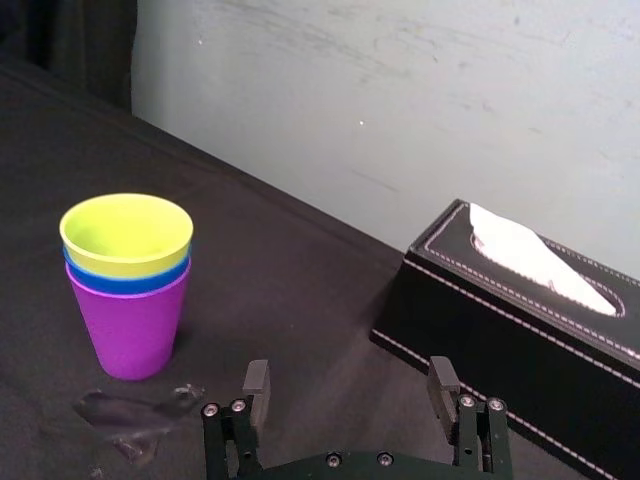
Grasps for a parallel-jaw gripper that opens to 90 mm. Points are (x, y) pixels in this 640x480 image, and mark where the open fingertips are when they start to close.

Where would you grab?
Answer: [[42, 270], [207, 260]]

